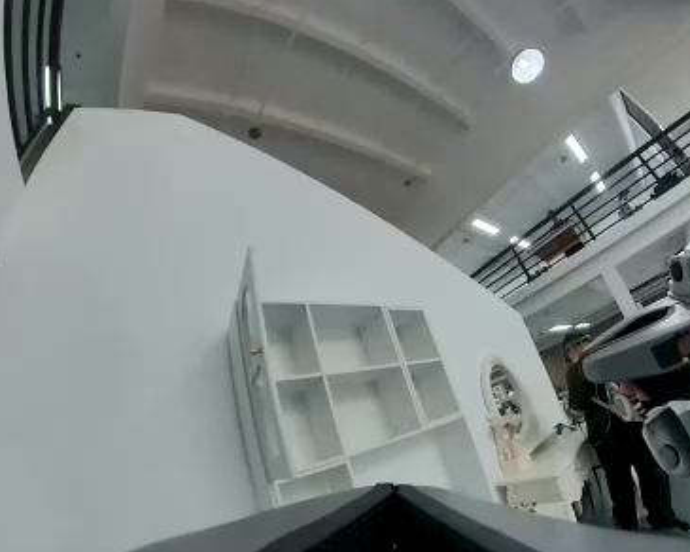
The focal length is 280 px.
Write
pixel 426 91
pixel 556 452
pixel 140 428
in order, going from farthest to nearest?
pixel 426 91 > pixel 556 452 > pixel 140 428

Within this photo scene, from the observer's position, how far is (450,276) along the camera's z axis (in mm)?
2289

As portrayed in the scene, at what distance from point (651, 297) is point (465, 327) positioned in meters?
4.891

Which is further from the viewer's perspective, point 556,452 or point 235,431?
point 556,452

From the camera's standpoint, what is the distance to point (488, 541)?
0.042 meters

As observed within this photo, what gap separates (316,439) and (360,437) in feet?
0.744

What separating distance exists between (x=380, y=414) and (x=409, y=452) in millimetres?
248

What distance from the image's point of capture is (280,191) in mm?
1853

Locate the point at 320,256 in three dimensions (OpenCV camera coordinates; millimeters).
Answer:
(-141, -115, 1685)

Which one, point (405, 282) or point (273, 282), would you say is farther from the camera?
point (405, 282)

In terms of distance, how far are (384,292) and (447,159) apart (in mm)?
4545

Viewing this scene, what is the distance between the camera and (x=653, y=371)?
12.3 centimetres

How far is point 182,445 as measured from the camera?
831 mm

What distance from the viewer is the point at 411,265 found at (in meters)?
2.083

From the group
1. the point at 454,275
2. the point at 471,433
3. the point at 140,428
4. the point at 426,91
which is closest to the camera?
the point at 140,428

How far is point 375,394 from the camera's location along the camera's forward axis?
50.96 inches

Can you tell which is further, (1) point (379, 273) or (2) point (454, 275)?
(2) point (454, 275)

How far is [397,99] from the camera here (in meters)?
4.392

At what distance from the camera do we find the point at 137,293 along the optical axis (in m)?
1.081

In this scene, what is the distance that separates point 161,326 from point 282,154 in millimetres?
4034

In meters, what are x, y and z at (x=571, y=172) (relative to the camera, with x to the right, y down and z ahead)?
(4.673, -2.518, 5.106)

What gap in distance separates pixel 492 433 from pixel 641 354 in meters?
1.847

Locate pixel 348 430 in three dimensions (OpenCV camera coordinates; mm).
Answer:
(2, 671, 1130)
